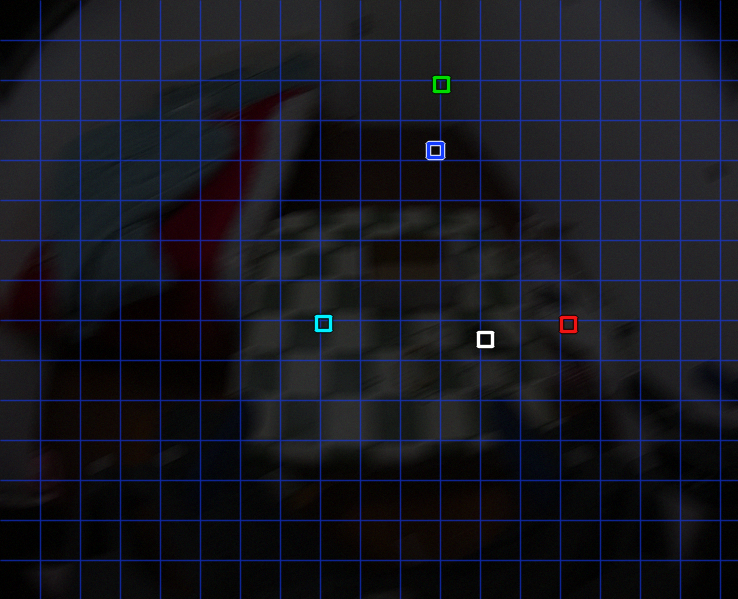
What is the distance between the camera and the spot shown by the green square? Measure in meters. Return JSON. {"result_m": 1.735}
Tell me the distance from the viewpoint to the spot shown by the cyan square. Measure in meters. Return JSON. {"result_m": 0.510}
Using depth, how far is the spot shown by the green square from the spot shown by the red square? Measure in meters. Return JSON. {"result_m": 2.182}
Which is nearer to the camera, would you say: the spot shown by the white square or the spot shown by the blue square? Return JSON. {"result": "spot shown by the white square"}
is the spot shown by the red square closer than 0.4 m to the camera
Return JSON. {"result": false}
